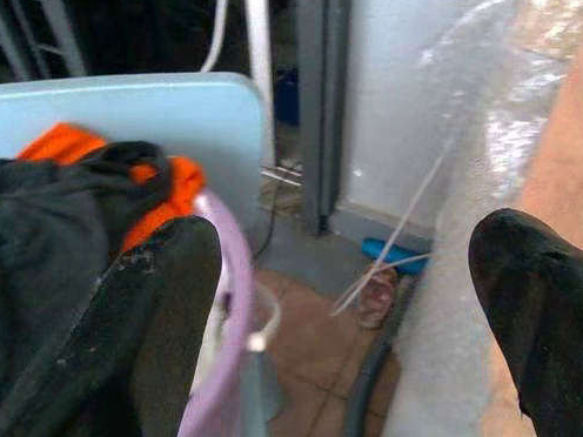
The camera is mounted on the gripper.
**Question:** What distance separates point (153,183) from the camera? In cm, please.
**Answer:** 38.4 cm

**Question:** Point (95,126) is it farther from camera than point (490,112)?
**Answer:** yep

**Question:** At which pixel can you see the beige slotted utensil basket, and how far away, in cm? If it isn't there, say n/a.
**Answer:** n/a

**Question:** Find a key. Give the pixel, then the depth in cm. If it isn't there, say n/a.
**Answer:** n/a

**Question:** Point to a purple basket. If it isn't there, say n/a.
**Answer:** (232,323)

